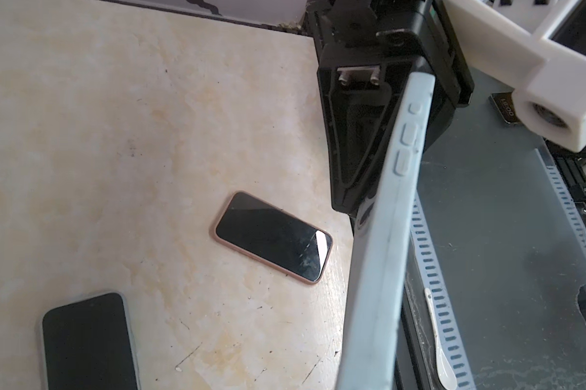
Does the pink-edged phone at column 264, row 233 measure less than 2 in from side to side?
No
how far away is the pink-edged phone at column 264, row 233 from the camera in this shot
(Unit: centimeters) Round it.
43 cm
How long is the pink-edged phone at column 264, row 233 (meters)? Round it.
0.15 m
